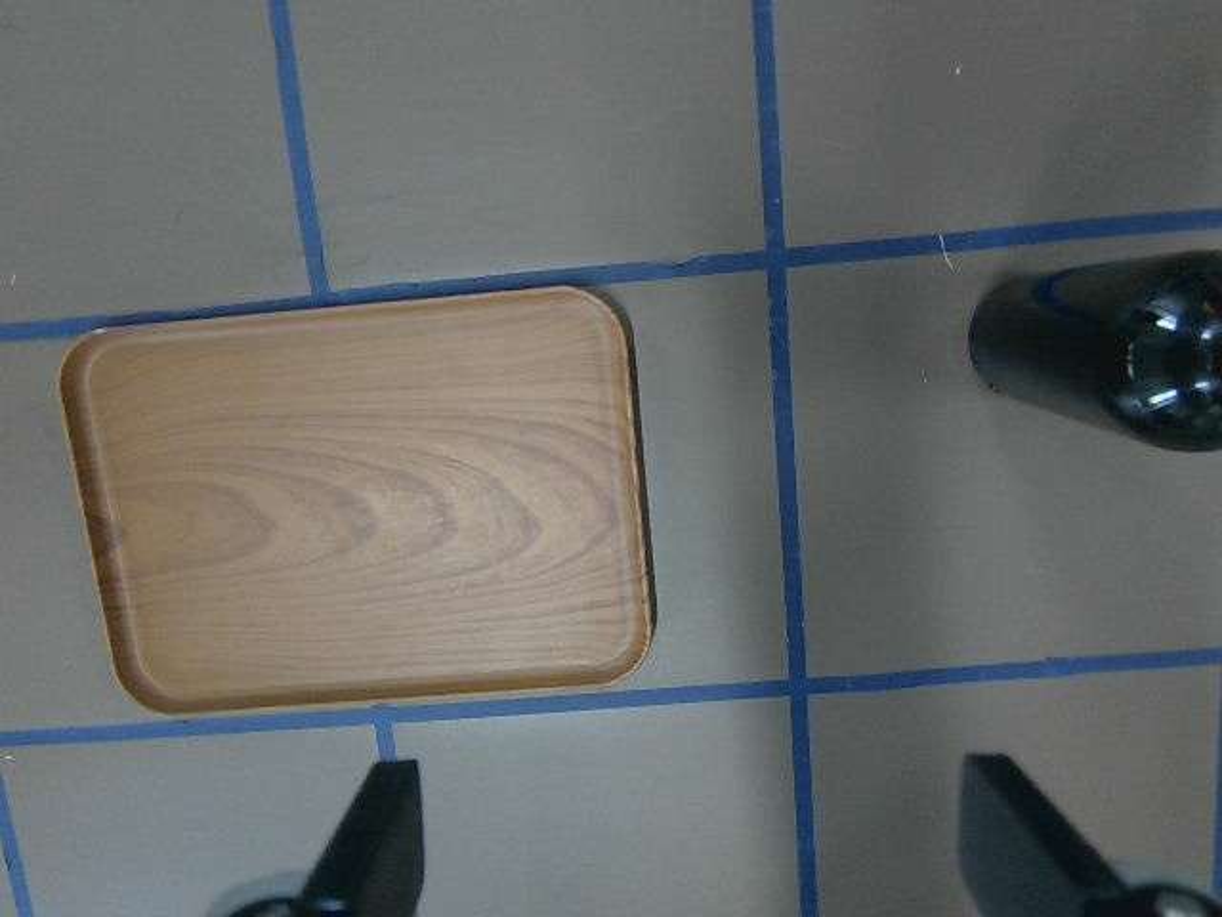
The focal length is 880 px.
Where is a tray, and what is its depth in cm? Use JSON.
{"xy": [354, 505], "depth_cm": 49.3}
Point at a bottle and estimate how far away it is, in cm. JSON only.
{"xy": [1110, 344], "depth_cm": 32.4}
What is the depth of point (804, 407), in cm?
47.7
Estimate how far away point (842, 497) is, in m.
0.485
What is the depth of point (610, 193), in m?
0.460
